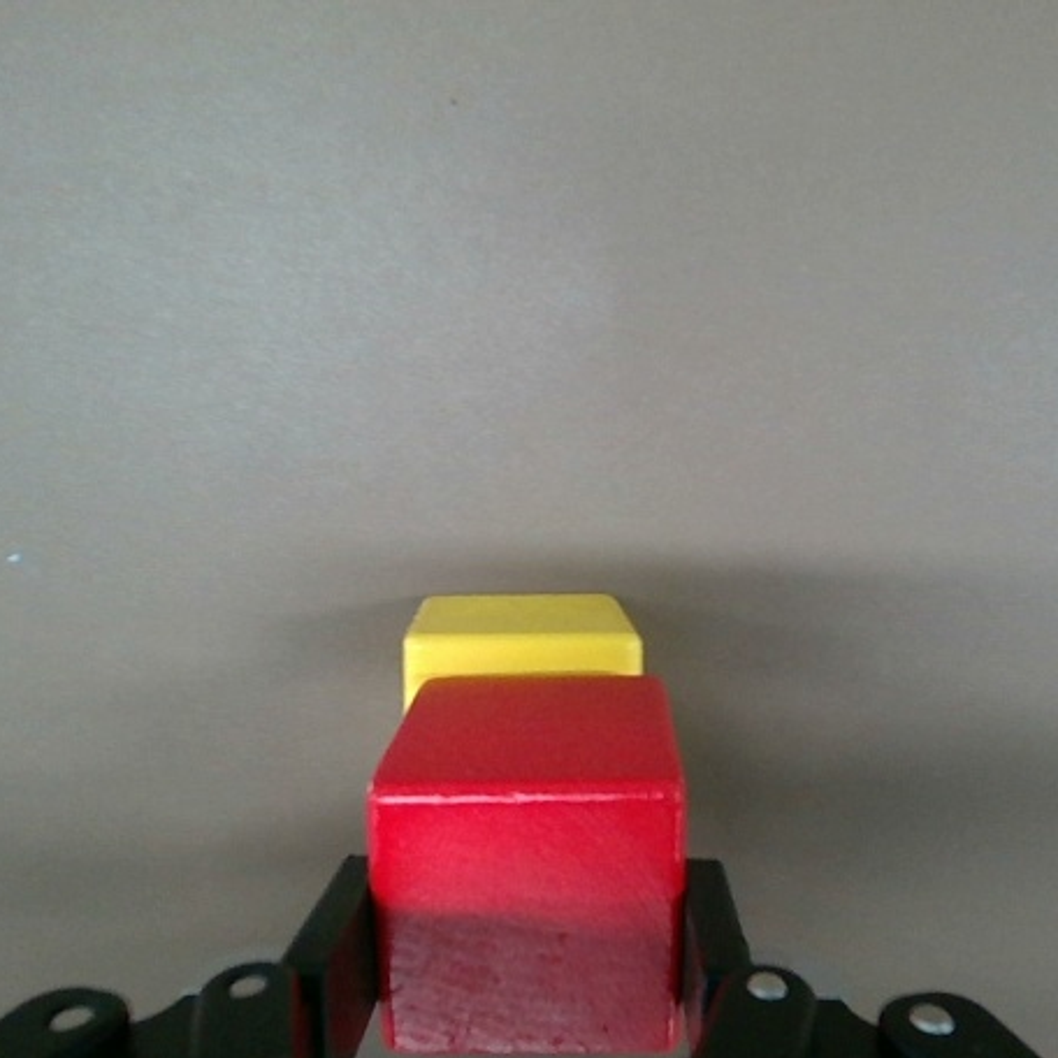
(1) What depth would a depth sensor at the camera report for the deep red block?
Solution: 142 millimeters
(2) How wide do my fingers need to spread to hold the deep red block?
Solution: 50 millimeters
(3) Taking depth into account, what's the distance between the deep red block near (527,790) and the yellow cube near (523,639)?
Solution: 53 millimeters
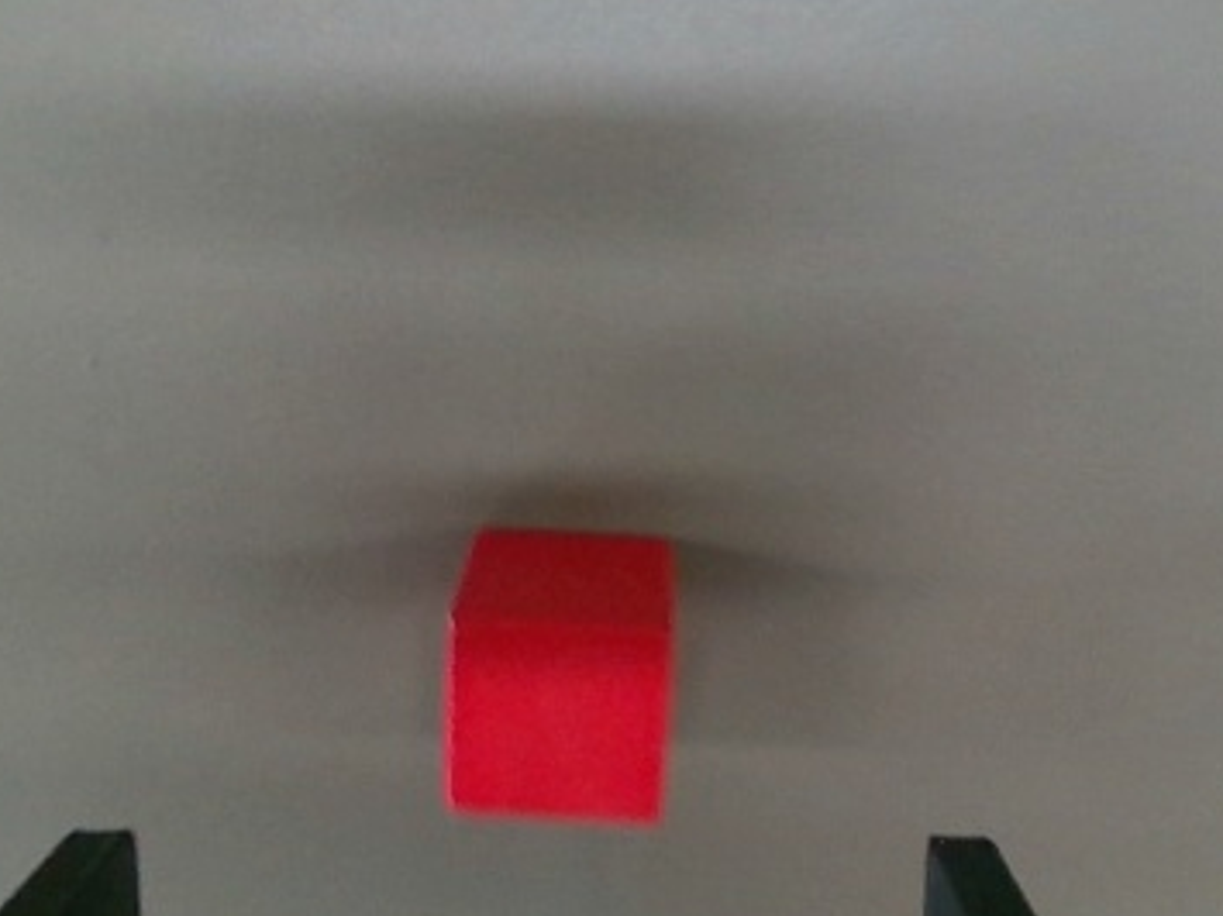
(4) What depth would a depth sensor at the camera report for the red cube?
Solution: 285 millimeters
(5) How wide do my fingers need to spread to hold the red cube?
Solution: 49 millimeters
